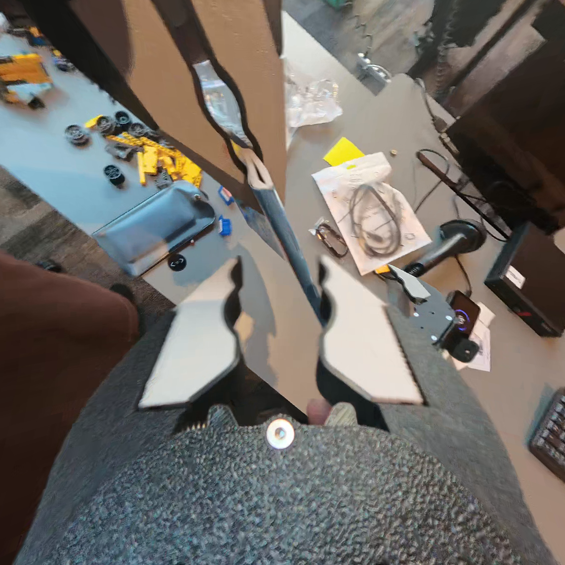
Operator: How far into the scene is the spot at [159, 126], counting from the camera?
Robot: 10.1cm
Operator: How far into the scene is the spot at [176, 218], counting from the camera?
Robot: 47.0cm
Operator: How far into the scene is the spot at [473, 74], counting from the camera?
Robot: 180.9cm
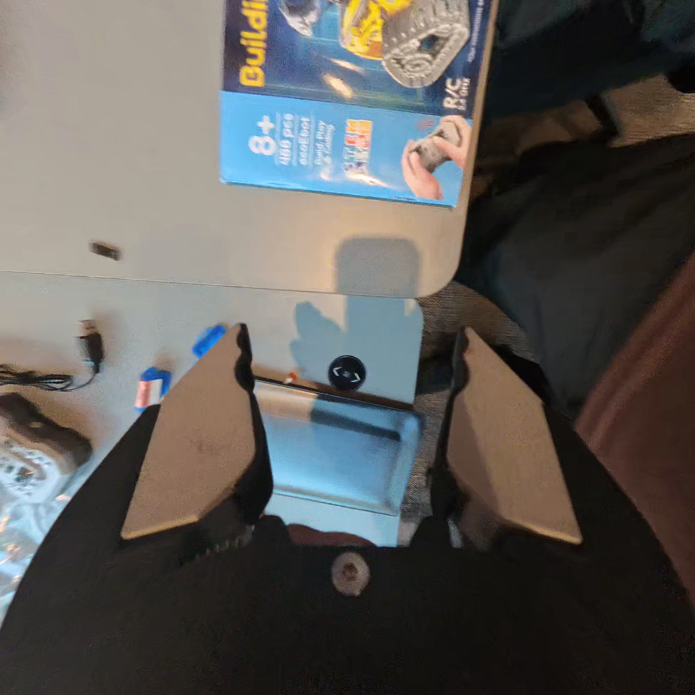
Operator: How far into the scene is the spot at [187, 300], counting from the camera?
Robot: 27.7cm
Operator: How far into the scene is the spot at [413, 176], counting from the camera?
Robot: 16.6cm
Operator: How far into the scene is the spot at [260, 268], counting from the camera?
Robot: 18.9cm
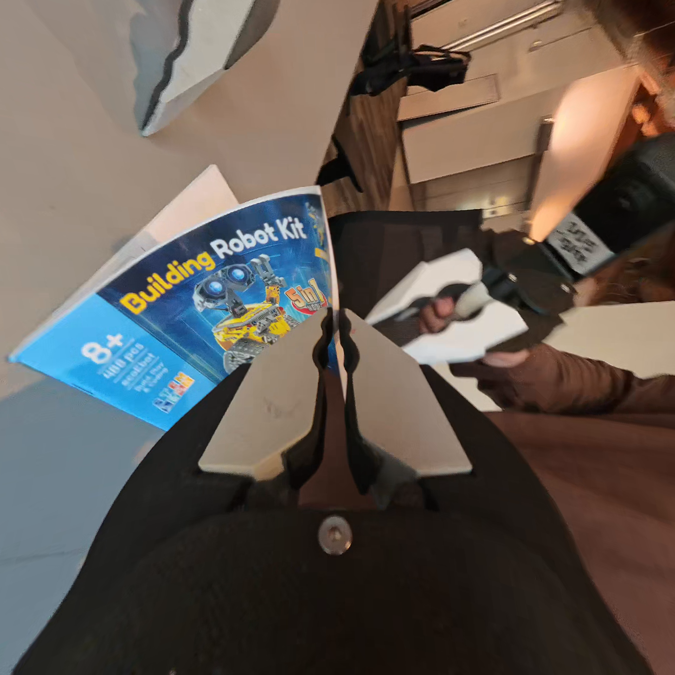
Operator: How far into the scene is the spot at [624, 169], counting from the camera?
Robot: 14.7cm
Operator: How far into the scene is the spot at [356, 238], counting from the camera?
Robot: 75.8cm
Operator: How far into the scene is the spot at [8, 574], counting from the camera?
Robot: 12.2cm
